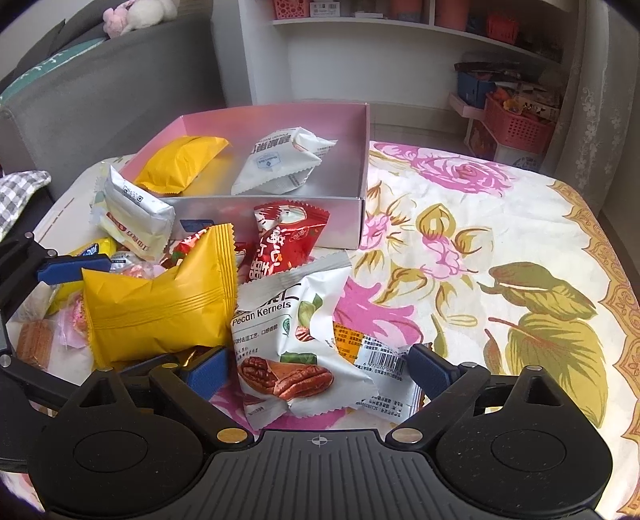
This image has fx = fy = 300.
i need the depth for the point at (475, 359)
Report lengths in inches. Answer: 6.3 in
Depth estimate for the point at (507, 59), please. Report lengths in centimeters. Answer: 70.3 cm
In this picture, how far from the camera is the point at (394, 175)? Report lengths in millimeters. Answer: 279 mm
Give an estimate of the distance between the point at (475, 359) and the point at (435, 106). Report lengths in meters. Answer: 1.139 m
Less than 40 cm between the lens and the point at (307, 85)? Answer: nope
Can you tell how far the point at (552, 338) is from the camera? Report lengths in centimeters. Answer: 16.1 cm
